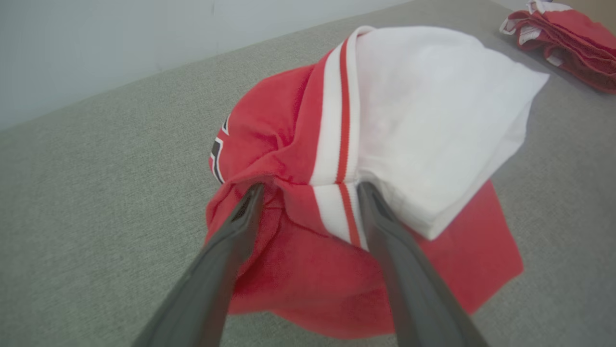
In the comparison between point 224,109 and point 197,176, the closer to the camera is point 197,176.
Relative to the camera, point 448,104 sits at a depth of 110 millimetres.
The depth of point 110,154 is 194 millimetres.
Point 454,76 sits 115 millimetres from the camera.
